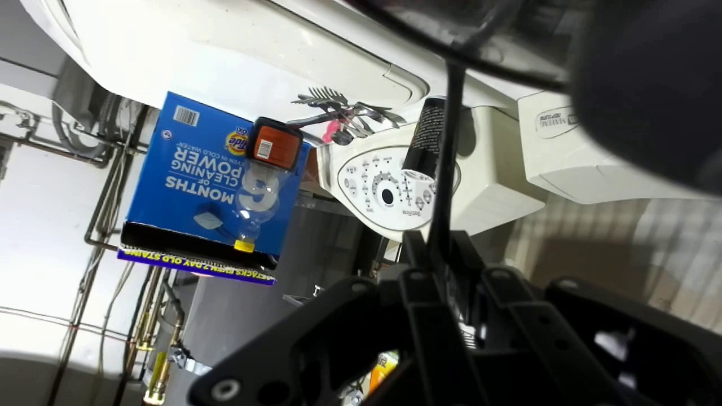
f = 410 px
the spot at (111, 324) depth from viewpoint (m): 2.03
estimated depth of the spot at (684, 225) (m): 0.59
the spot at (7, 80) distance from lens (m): 1.42
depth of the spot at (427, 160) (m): 0.46
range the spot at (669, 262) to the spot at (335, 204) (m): 0.82
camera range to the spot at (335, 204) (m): 1.22
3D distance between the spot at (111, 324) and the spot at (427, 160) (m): 2.14
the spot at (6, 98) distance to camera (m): 1.66
